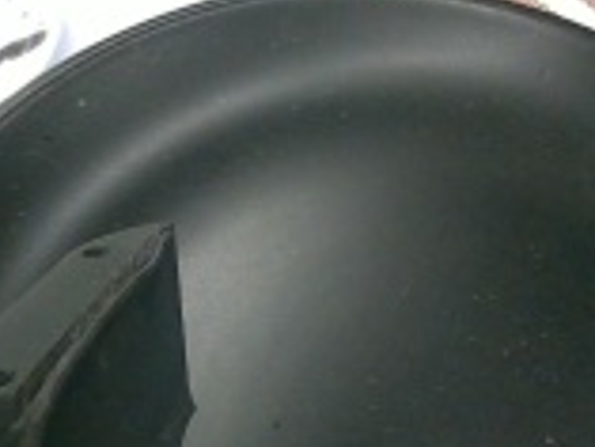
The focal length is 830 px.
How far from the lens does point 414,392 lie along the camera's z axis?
16.1cm

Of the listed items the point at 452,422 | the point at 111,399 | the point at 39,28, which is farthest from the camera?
the point at 39,28

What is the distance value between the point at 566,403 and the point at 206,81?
3.96 inches

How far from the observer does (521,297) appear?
0.571 ft

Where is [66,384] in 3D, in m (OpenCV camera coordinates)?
(-0.019, 0.013, 0.072)

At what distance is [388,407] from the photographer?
0.158 metres

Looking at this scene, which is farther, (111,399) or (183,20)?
(183,20)

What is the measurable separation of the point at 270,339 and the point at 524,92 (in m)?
0.084

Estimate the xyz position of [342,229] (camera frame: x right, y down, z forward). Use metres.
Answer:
(0.010, 0.001, 0.176)

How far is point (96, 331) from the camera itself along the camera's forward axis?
3.07 inches

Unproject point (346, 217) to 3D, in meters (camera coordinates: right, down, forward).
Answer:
(0.011, -0.001, 0.177)

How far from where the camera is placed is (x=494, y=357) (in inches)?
6.56

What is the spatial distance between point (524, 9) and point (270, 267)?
8.7 centimetres

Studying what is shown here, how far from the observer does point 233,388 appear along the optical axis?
15.7cm

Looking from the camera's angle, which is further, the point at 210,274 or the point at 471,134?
the point at 471,134

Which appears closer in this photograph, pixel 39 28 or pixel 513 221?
pixel 513 221

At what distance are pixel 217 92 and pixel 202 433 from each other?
0.231 ft

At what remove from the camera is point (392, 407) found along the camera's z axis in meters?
0.159

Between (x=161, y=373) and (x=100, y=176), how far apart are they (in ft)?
0.265

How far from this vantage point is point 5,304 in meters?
0.150

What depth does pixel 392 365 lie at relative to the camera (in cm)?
16.3

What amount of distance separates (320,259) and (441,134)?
0.140 feet

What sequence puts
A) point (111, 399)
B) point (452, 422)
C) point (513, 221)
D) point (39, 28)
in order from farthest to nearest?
point (39, 28)
point (513, 221)
point (452, 422)
point (111, 399)
